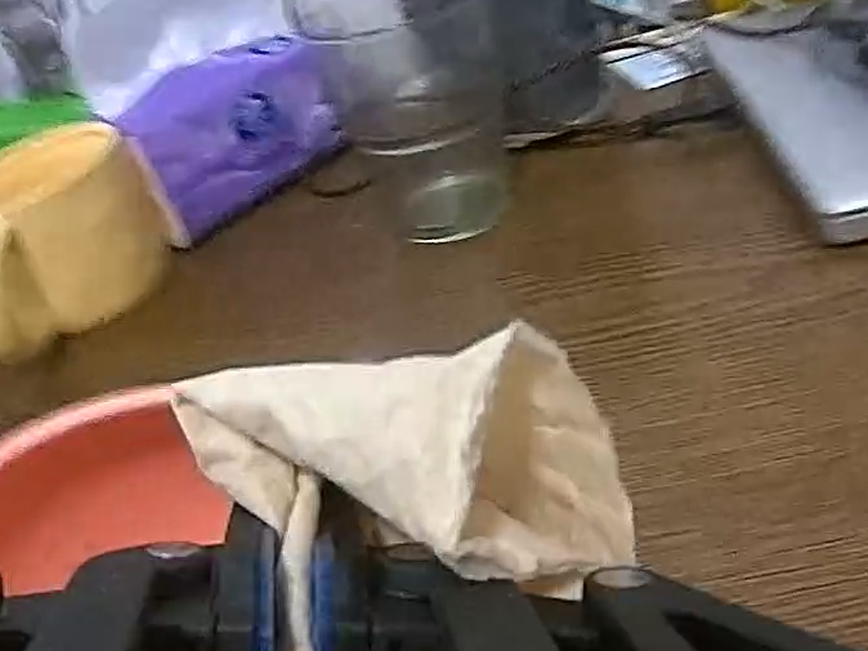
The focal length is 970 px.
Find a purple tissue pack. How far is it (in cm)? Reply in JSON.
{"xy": [236, 123], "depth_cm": 51.7}
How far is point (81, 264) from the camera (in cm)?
46.8
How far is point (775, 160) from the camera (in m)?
0.379
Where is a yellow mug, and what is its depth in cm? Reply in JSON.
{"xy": [65, 228], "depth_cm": 45.8}
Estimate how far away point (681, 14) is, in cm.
59.1
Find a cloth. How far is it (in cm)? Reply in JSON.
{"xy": [278, 432], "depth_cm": 12.0}
